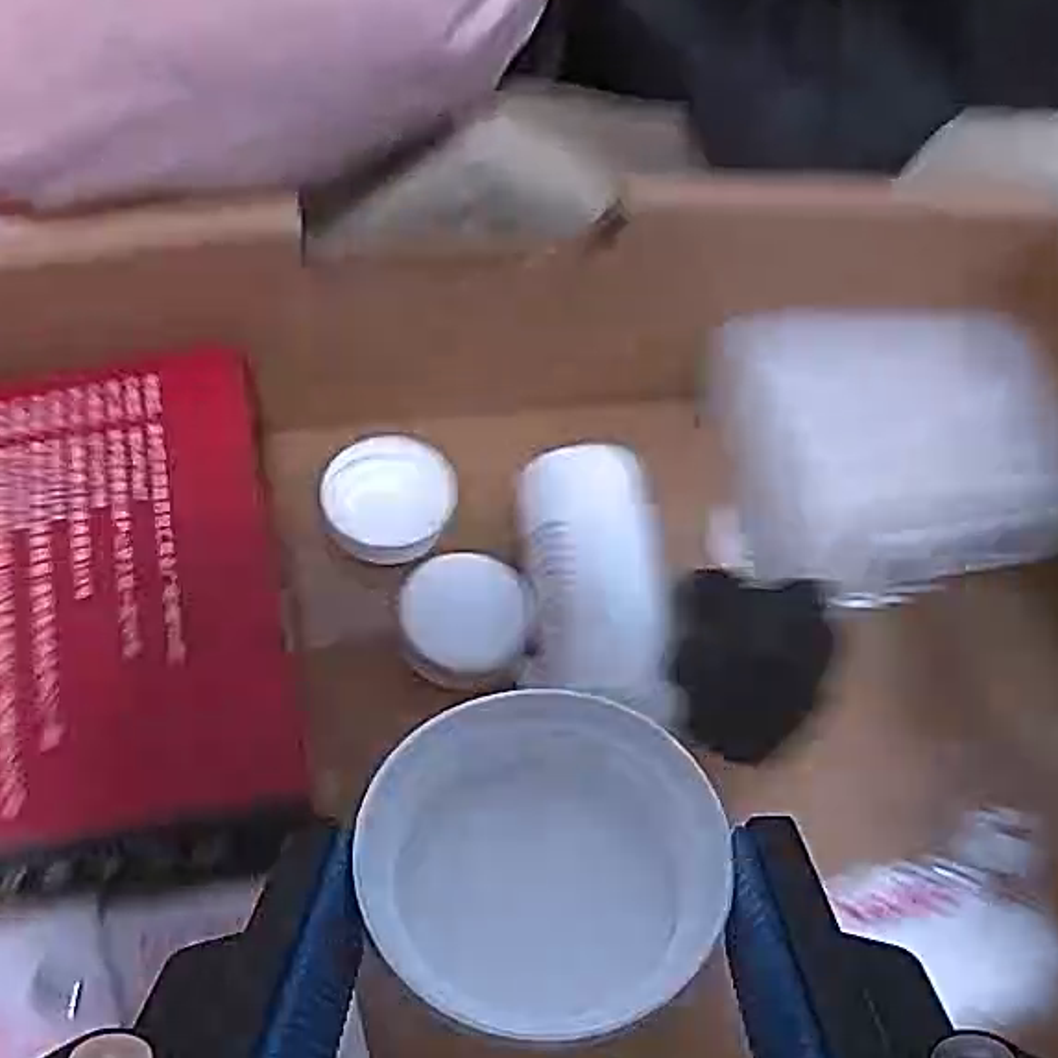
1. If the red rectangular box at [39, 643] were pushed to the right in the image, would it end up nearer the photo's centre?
yes
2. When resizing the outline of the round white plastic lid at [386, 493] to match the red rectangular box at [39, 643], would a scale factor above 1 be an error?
no
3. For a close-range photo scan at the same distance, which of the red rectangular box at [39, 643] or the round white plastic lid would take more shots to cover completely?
the red rectangular box
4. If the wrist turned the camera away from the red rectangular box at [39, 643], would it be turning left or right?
right
